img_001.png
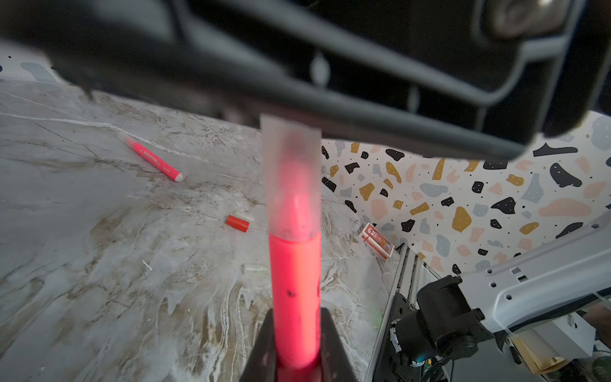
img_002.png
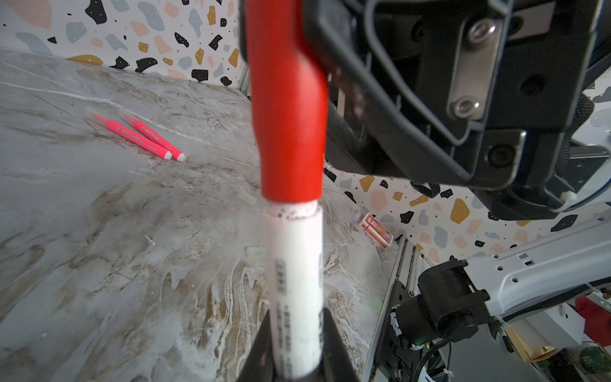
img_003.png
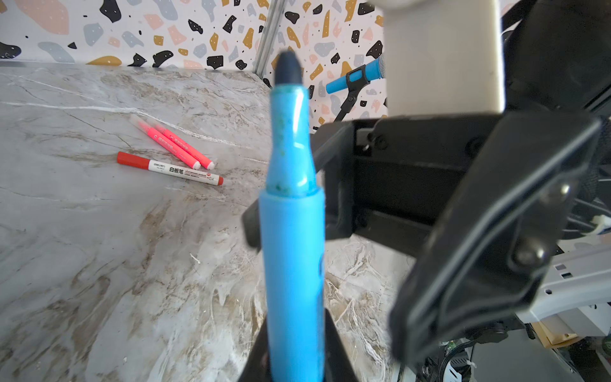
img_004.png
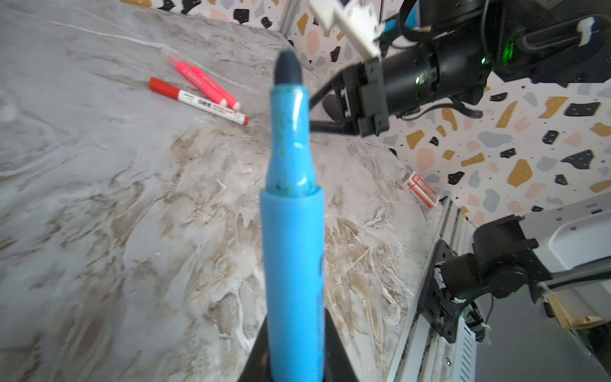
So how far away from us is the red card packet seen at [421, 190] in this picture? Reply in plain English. From the viewpoint of this photo, the red card packet seen at [421, 190] is 533 millimeters away.
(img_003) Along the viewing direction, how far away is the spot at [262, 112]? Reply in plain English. In camera coordinates, the spot at [262, 112] has a depth of 585 millimeters.
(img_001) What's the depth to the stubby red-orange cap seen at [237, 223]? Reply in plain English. Looking through the camera, the stubby red-orange cap seen at [237, 223] is about 377 millimeters away.
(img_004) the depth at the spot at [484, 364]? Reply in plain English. The camera is separated from the spot at [484, 364] by 347 millimeters.
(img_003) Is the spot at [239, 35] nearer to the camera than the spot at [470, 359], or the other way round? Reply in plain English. Of the two, the spot at [470, 359] and the spot at [239, 35], the one nearest the camera is the spot at [470, 359].
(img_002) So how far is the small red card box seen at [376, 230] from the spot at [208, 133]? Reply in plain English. Measured in 3D, the distance from the small red card box seen at [376, 230] to the spot at [208, 133] is 462 millimeters.
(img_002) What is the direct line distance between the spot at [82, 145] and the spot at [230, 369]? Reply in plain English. Straight-line distance, the spot at [82, 145] to the spot at [230, 369]: 342 millimeters.
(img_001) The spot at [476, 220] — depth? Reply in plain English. The range from the camera to the spot at [476, 220] is 549 millimeters.
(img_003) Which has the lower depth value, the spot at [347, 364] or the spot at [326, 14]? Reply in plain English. Comparing how far the spot at [347, 364] and the spot at [326, 14] are from the camera, the nearer is the spot at [347, 364].
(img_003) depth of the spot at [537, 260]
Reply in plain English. In camera coordinates, the spot at [537, 260] has a depth of 75 millimeters.
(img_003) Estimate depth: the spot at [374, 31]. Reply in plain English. Measured from the camera, the spot at [374, 31] is 546 millimeters away.
